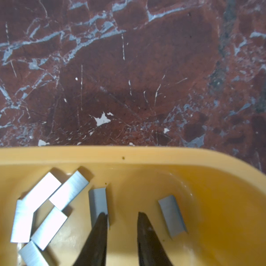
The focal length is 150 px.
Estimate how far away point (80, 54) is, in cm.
12.3
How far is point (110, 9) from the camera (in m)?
0.13
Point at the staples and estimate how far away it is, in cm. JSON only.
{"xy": [69, 190], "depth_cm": 10.9}
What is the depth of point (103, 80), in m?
0.12
